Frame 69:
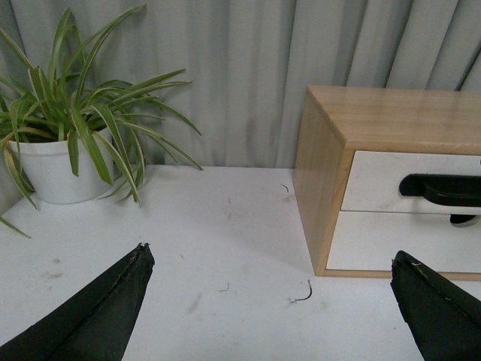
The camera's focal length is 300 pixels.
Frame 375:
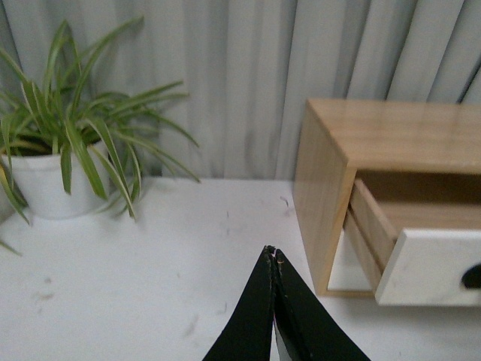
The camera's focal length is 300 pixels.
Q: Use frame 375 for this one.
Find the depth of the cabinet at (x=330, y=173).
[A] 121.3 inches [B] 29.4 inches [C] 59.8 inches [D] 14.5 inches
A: D
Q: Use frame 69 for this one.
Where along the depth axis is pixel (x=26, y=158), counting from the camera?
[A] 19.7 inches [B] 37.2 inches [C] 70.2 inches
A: A
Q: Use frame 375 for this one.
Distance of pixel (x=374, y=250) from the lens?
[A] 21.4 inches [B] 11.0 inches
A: B
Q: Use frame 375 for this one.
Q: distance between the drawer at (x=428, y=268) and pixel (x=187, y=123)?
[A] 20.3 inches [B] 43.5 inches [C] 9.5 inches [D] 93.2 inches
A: A
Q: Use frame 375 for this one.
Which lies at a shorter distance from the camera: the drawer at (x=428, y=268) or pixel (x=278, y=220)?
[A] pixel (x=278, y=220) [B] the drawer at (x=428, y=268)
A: B
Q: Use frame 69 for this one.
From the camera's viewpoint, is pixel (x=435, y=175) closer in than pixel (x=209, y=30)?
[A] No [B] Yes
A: B
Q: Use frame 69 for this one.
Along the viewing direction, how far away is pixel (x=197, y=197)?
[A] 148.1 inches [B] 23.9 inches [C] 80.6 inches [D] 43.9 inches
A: B
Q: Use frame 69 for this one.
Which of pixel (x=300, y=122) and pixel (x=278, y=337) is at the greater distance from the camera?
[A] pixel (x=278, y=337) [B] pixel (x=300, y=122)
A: B
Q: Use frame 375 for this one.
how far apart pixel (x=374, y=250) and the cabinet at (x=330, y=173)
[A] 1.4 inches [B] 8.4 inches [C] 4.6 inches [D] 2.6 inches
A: C
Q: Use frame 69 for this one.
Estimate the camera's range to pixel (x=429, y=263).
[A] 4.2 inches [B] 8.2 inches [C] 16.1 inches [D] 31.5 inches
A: C
